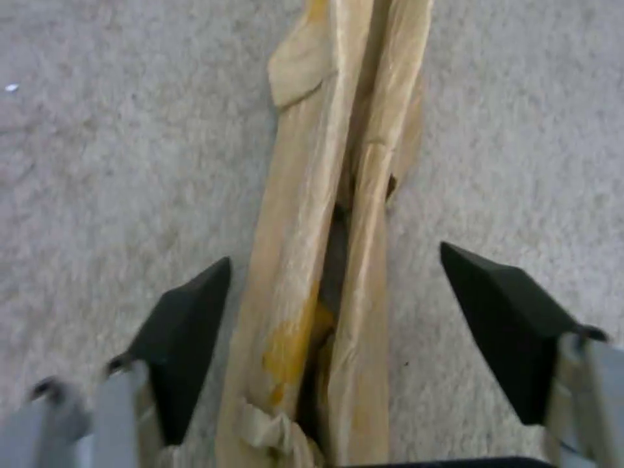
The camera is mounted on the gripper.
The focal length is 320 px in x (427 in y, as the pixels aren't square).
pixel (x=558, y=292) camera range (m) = 0.153
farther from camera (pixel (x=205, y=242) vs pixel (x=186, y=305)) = pixel (x=205, y=242)
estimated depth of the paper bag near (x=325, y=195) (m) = 0.119
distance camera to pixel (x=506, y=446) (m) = 0.132
